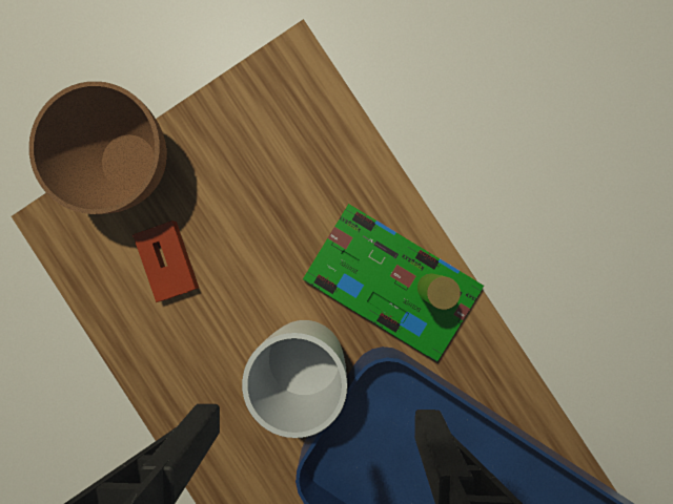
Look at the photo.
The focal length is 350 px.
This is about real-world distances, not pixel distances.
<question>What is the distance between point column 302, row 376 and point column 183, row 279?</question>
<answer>14.9 centimetres</answer>
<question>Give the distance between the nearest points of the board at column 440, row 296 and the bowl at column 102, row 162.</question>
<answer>15.7 centimetres</answer>
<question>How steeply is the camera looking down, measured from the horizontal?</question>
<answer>89 deg</answer>
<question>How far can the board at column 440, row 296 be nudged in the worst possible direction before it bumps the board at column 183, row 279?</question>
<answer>10.5 centimetres</answer>
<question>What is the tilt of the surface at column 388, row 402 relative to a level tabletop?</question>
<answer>0 deg</answer>
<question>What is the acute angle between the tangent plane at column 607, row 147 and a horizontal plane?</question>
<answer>0 deg</answer>
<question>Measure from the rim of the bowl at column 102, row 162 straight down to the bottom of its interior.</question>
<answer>4.8 centimetres</answer>
